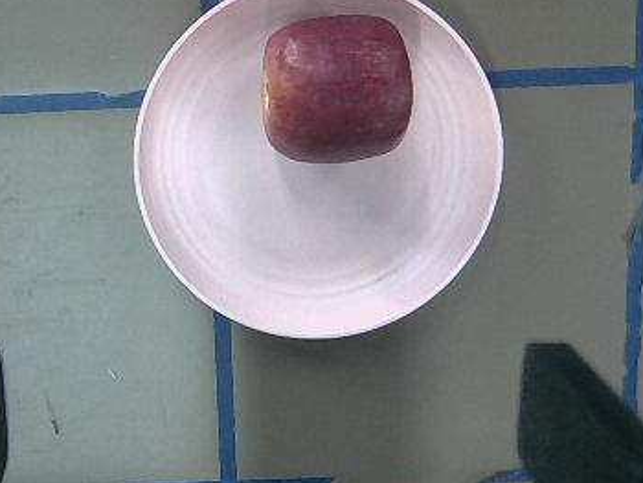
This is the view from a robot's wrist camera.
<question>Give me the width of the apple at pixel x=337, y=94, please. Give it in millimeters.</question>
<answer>Maybe 69 mm.</answer>
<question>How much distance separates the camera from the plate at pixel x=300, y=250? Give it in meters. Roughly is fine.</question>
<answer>It's 0.49 m away.</answer>
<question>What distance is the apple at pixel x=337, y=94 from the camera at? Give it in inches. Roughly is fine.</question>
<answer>The depth is 16 in.</answer>
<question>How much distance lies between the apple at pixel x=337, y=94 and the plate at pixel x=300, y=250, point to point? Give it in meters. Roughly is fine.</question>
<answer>The distance is about 0.12 m.</answer>
